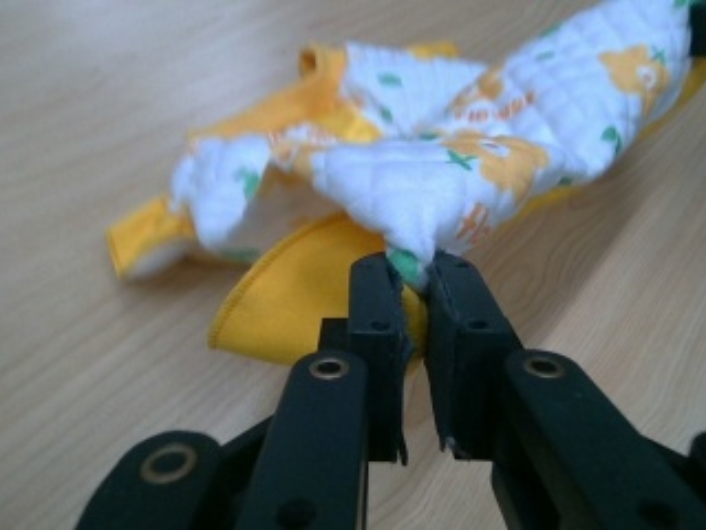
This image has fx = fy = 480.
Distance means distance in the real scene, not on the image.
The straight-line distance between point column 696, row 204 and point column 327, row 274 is 24.3 cm.
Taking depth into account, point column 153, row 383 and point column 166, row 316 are 3.0 cm apart.
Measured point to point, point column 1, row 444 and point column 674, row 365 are 27.4 cm apart.
